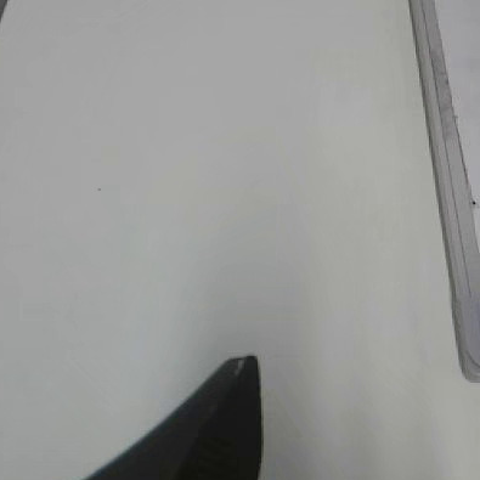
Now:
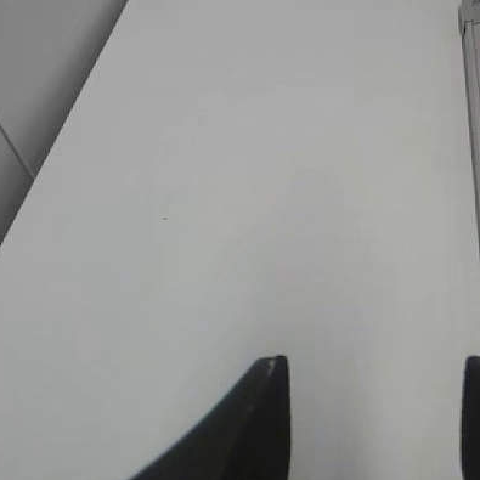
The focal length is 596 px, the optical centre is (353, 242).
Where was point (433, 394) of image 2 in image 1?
[398, 353]
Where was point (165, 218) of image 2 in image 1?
[96, 189]
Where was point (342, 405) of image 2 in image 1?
[305, 374]
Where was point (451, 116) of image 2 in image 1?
[397, 48]
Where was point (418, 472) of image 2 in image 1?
[389, 435]
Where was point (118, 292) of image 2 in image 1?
[54, 277]
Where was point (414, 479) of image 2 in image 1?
[386, 443]
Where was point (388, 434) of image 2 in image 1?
[355, 400]
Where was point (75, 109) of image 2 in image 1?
out of view
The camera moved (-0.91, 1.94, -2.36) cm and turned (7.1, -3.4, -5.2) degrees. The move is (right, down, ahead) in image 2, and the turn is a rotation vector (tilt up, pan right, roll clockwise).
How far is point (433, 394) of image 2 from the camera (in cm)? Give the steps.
In image 1: (398, 353)
Lens distortion: small
Without the rotation = (398, 353) rotated by (-7.1, 3.4, 5.2) degrees = (422, 438)
Parallax in y = 438 - 394 = 44 px
Pixels from centre = 438 - 242 = 196 px
Depth = (focal length * move down - pixels from centre * move ahead) / parallax = (596 * 1.94 - 196 * (-2.36)) / 44 = (1156.24 - (-462.56)) / 44 = 1618.8 / 44 = 36.8 cm
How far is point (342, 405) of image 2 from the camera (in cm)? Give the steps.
In image 1: (305, 374)
Lens distortion: small
Without the rotation = (305, 374) rotated by (-7.1, 3.4, 5.2) degrees = (324, 450)
Parallax in y = 450 - 405 = 45 px
Pixels from centre = 450 - 242 = 208 px
Depth = (focal length * move down - pixels from centre * move ahead) / parallax = (596 * 1.94 - 208 * (-2.36)) / 45 = (1156.24 - (-490.88)) / 45 = 1647.12 / 45 = 36.6 cm
